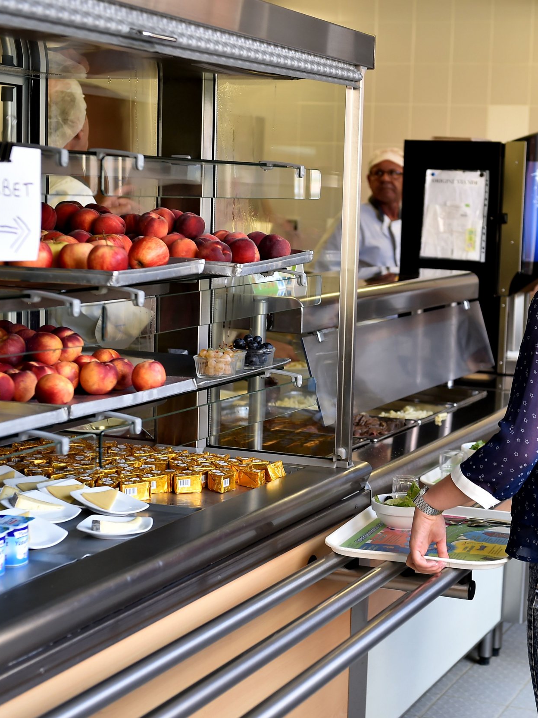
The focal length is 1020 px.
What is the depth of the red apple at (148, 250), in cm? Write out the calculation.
Opposite edges: (128, 253), (169, 253)
Real size ≈ 7.9 cm
Size in the image = 169 - 128 = 41 px
Distance from the camera = focal length × real size / size in the image = 1020 × 7.9 / 41 = 196.5 cm
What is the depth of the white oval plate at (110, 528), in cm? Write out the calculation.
Opposite edges: (77, 525), (150, 529)
Real size ≈ 14.0 cm
Size in the image = √((150 - 77)² + (529 - 525)²) = 73 px
Distance from the camera = focal length × real size / size in the image = 1020 × 14.0 / 73 = 195.6 cm
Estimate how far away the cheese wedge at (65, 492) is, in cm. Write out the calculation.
Opposite edges: (45, 487), (75, 500)
Real size ≈ 6.7 cm
Size in the image = √((75 - 45)² + (500 - 487)²) = 33 px
Distance from the camera = focal length × real size / size in the image = 1020 × 6.7 / 33 = 207.1 cm
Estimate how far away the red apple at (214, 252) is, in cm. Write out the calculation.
Opposite edges: (197, 249), (232, 251)
Real size ≈ 7.1 cm
Size in the image = √((232 - 197)² + (251 - 249)²) = 35 px
Distance from the camera = focal length × real size / size in the image = 1020 × 7.1 / 35 = 206.9 cm
